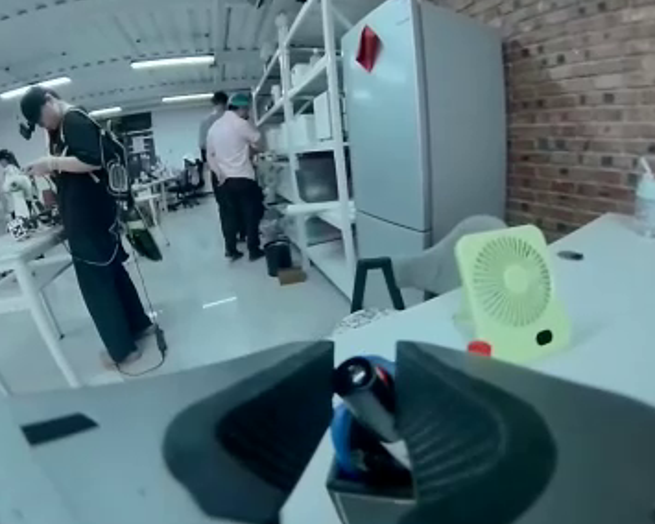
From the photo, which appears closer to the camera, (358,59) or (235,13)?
(358,59)

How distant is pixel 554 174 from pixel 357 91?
93.1 cm

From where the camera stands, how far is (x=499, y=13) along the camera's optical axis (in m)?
0.808

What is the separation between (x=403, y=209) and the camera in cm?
100.7

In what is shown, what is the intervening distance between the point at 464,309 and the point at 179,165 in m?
5.500

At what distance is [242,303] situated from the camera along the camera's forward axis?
203.4 cm

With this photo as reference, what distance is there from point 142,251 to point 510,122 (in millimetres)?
2078

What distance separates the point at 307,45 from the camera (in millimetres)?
1754

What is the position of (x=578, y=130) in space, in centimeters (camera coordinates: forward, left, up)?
(73.7, -96.2, 46.8)

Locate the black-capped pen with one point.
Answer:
[362, 392]

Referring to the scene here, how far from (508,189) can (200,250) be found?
10.438 ft

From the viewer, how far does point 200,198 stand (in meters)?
5.597

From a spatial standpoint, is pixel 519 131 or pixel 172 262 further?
pixel 172 262

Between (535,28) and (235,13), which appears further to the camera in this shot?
(235,13)

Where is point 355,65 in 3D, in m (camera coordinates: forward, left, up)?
(0.996, -0.099, 0.827)

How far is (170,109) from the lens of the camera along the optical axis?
14.046 feet

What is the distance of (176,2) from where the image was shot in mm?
1985

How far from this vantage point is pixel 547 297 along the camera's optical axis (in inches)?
11.69
